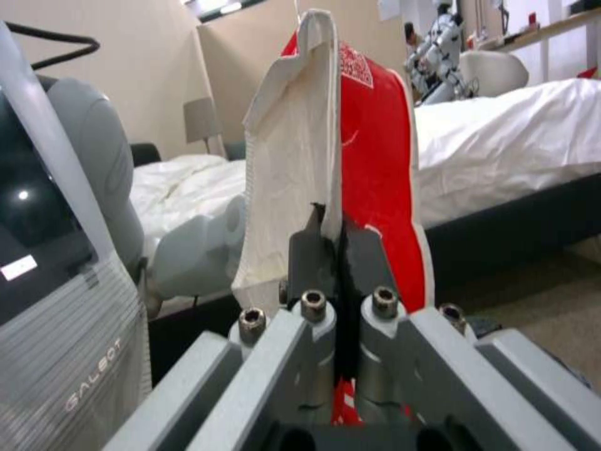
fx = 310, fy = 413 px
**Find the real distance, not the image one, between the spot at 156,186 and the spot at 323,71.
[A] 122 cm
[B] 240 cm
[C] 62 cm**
[A]

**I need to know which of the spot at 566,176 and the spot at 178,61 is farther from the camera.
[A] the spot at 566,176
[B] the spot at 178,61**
[B]

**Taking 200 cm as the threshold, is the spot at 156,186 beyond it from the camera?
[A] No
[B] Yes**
[A]

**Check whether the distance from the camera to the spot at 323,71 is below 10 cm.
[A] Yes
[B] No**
[B]

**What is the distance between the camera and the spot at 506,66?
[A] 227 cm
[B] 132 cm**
[A]

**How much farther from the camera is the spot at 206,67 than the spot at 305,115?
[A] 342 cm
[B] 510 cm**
[A]

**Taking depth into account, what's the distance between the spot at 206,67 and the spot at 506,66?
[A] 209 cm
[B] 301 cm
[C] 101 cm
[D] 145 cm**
[B]

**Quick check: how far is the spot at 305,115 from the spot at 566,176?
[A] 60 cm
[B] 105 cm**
[B]

